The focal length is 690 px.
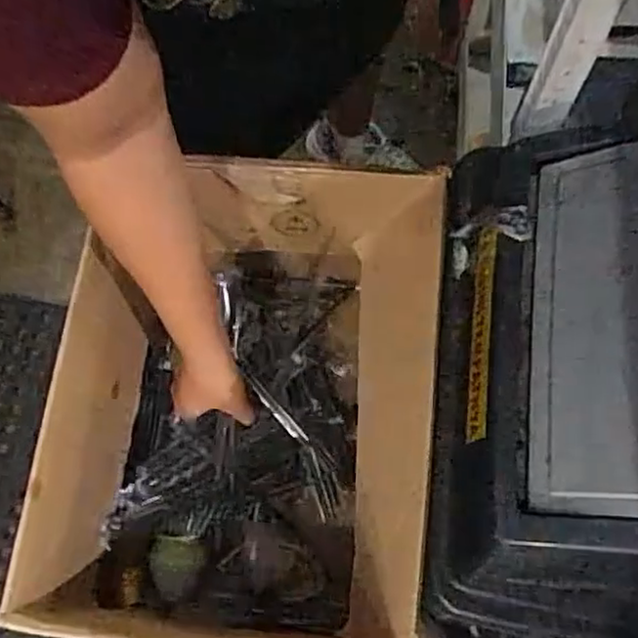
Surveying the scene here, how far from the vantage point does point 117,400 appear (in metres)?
0.628

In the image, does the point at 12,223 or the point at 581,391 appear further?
the point at 12,223

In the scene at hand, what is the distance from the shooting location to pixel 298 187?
624 mm

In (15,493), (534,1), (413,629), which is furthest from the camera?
(15,493)

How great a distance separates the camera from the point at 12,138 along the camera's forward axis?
1.349m

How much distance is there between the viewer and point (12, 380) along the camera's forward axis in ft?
4.133

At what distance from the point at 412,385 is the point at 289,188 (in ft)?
0.698

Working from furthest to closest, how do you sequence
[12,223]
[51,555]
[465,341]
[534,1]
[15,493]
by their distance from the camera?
1. [12,223]
2. [15,493]
3. [534,1]
4. [465,341]
5. [51,555]

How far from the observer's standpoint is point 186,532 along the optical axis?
665 mm

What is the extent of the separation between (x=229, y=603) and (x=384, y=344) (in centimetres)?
30.3

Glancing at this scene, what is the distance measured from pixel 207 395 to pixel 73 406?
0.363 ft

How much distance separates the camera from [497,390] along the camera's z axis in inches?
21.88

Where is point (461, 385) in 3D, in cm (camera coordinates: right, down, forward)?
(13.2, 6.2, 63.3)

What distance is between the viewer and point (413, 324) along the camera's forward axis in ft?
1.863

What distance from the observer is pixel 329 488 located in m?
0.705

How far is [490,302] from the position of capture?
0.603 meters

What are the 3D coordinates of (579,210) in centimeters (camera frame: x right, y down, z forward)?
(21.9, -9.0, 58.8)

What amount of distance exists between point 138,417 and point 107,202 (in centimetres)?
27.7

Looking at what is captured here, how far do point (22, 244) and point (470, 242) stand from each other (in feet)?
3.245

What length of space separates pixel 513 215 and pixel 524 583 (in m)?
0.305

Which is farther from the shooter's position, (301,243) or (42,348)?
(42,348)

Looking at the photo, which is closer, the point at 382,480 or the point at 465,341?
the point at 382,480

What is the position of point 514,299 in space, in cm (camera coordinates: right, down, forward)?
(16.4, -1.6, 58.2)
